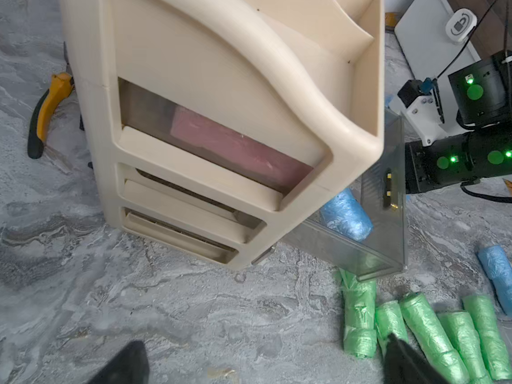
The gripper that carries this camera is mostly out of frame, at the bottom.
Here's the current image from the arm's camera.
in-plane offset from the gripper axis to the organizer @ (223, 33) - 1.7 cm left; 8.5 cm up.
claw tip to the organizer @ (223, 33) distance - 10.7 cm.
